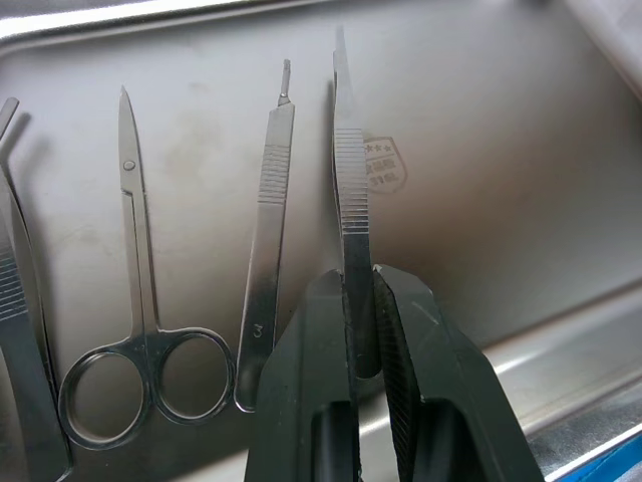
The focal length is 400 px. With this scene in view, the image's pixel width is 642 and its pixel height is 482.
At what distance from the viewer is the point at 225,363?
0.101 metres

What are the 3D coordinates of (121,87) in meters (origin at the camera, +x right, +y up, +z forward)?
(-0.068, 0.052, 0.134)

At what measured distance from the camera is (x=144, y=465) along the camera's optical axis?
92mm

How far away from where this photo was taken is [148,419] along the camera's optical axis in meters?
0.097

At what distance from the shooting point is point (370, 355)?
9.1 cm

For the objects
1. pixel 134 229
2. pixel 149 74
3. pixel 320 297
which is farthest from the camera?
pixel 149 74

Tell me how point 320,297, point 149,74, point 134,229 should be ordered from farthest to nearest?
point 149,74
point 134,229
point 320,297

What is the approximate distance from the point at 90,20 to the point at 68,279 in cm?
9.9

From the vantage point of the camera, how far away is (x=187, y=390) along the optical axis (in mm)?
99

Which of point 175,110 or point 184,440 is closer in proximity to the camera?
point 184,440

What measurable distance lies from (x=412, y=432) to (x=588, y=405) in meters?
0.077

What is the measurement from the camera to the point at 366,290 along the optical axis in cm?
9.7

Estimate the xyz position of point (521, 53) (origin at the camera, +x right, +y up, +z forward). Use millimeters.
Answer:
(81, 76, 160)

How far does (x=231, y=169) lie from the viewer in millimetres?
124

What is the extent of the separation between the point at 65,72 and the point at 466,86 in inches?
5.57

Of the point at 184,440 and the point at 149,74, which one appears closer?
the point at 184,440

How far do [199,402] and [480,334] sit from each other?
0.078m

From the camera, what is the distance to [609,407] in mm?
111

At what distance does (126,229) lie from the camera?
113mm

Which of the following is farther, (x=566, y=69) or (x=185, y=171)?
(x=566, y=69)

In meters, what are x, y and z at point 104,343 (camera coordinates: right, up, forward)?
(-0.056, -0.027, 0.100)

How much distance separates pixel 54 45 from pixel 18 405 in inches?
4.65

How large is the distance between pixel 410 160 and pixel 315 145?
32mm
